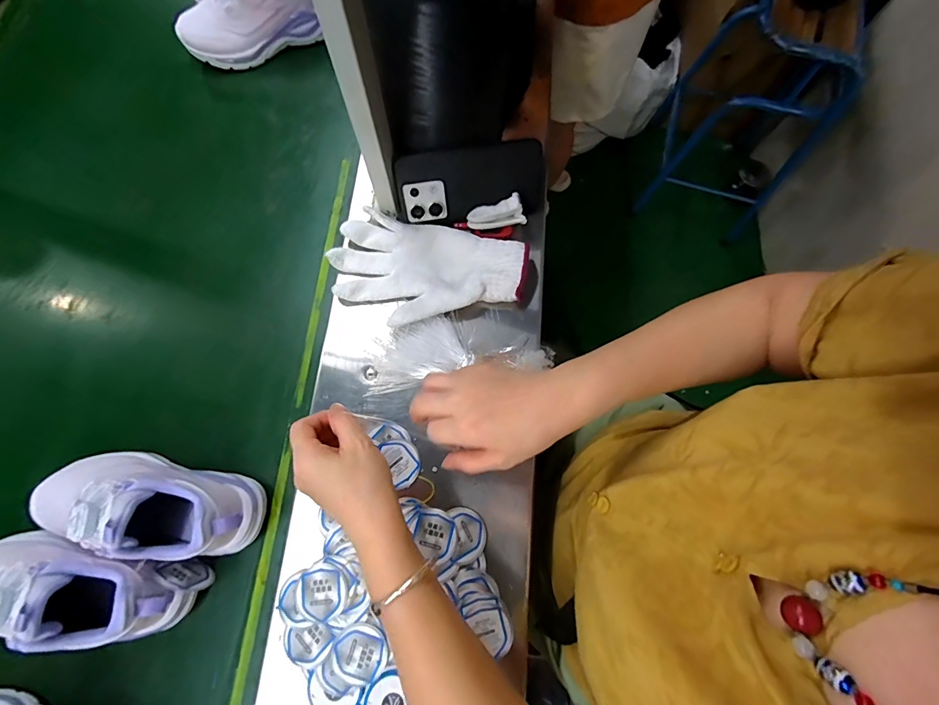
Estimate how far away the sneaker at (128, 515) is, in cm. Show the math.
Edge pixels: (28, 502), (266, 511)
Actual span across the view ≈ 21.4 cm
Span in pixels = √((266 - 28)² + (511 - 502)²) = 238 px
Focal length ≈ 400 px
Distance from the camera = focal length × actual span / span in pixels = 400 × 21.4 / 238 = 36.0 cm
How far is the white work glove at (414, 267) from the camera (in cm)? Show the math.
Edge pixels: (326, 254), (520, 298)
Actual span across the view ≈ 22.2 cm
Span in pixels = √((520 - 326)² + (298 - 254)²) = 199 px
Distance from the camera = focal length × actual span / span in pixels = 400 × 22.2 / 199 = 44.6 cm
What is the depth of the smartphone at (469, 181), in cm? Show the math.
Edge pixels: (398, 193), (545, 174)
Actual span across the view ≈ 16.6 cm
Span in pixels = √((545 - 398)² + (193 - 174)²) = 148 px
Distance from the camera = focal length × actual span / span in pixels = 400 × 16.6 / 148 = 44.9 cm
